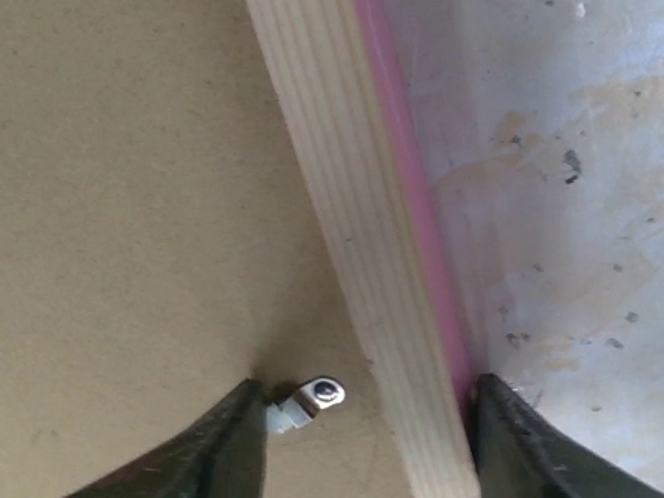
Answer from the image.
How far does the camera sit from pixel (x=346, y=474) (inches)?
Around 6.4 in.

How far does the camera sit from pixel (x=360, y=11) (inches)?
Around 4.0 in.

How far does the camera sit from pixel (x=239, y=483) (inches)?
Around 4.2 in.

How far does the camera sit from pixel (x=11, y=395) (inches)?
Around 6.8 in.

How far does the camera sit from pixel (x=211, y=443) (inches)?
Around 4.0 in.

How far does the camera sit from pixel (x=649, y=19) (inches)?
Around 4.1 in.

